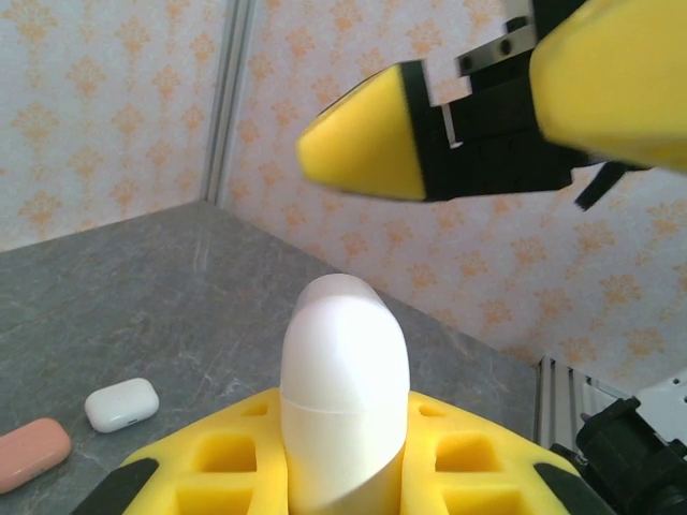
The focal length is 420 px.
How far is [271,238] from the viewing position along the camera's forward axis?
0.807 m

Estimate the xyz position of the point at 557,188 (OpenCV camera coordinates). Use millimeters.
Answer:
(81, -26, 156)

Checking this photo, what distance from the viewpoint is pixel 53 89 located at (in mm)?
553

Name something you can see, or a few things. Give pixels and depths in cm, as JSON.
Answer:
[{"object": "coral-pink case", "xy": [32, 453], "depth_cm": 33.0}, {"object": "closed case", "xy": [344, 354], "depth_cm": 6.3}]

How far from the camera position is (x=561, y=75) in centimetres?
6.8

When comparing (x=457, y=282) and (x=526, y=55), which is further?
(x=457, y=282)

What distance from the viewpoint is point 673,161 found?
0.267ft

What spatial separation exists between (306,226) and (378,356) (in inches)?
31.12

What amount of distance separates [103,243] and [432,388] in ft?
1.727

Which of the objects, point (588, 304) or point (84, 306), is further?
point (588, 304)

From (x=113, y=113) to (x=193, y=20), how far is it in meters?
0.208

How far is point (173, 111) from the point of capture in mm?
741

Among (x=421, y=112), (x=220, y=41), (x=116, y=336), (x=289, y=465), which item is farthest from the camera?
(x=220, y=41)

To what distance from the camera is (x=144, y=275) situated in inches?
23.57

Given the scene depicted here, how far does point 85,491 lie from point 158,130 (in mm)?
582

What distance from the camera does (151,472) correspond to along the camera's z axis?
5.9cm

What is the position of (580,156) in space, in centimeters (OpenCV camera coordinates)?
(8.8, -3.7, 15.3)

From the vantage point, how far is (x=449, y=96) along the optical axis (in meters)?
0.662
